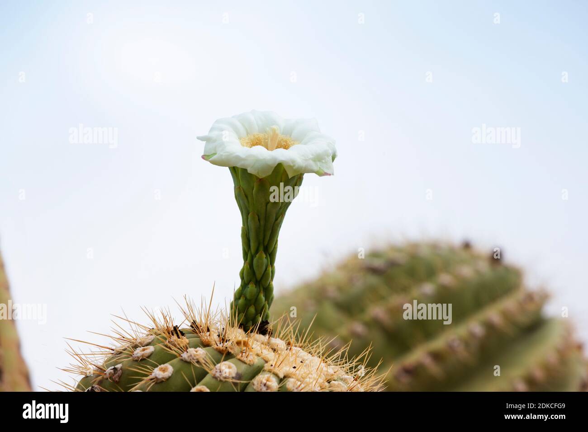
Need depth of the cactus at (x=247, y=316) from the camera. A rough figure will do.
43 centimeters
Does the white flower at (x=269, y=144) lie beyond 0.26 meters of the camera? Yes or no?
yes
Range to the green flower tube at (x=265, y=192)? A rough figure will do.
41 centimeters
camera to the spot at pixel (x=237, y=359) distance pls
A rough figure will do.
40 centimeters
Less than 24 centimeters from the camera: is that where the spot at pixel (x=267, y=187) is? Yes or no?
no
